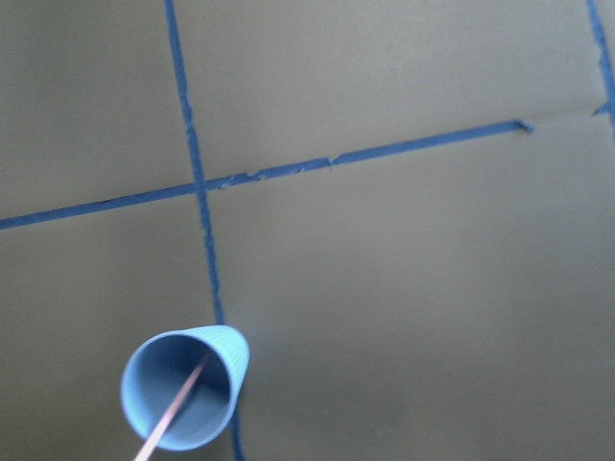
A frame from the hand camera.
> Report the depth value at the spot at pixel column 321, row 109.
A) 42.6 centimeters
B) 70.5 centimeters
A
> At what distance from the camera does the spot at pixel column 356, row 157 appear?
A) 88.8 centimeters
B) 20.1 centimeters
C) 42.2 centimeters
C
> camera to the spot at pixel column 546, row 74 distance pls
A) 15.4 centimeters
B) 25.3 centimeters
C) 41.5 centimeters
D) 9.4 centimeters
C
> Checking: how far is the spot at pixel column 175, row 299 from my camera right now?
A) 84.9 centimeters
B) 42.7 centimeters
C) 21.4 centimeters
B
